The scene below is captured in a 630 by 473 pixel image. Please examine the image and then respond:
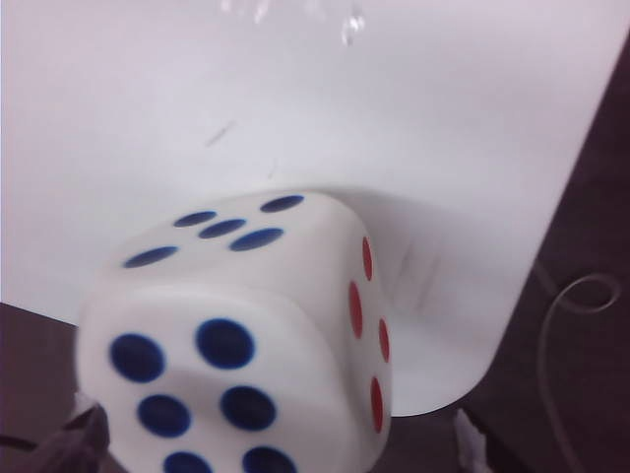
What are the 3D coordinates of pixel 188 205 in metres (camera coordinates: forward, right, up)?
(0.192, -0.057, 0.013)

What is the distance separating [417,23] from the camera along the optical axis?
15.6cm

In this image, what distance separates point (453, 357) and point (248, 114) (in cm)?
13.3

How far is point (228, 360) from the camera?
110 mm

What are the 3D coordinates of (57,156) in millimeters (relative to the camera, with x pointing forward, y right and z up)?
(196, -114, 34)

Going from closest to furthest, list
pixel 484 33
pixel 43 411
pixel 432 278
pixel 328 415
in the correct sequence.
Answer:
pixel 328 415
pixel 484 33
pixel 432 278
pixel 43 411

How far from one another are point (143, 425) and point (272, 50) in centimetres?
13.2

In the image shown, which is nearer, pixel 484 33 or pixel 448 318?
pixel 484 33

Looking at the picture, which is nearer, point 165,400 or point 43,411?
point 165,400

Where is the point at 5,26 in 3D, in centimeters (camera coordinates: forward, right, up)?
(18.1, -12.8, 8.5)

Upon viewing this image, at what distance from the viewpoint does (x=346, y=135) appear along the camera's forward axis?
0.564ft

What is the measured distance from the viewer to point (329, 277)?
0.12 metres

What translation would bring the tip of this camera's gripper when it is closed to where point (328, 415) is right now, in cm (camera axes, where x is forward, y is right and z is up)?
(1.4, 1.1, -0.7)

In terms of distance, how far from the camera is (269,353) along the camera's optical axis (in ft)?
0.35

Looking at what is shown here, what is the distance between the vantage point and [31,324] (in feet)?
0.76

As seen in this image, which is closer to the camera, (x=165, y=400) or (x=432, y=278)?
(x=165, y=400)

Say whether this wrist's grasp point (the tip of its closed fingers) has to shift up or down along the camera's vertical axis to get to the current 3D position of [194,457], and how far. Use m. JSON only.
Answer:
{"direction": "down", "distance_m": 0.024}

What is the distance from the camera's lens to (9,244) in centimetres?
21.6

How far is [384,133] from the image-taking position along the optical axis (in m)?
0.17

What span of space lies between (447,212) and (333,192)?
45 millimetres

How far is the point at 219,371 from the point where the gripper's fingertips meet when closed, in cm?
2.3

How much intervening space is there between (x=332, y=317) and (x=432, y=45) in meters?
0.10

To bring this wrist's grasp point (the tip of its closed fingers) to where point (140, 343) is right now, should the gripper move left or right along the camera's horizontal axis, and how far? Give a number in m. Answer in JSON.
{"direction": "left", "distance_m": 0.037}

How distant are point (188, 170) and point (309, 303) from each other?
4.08 inches

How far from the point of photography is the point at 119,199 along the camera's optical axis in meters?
0.20

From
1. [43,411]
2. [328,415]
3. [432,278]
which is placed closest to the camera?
[328,415]

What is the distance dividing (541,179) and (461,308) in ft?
0.20
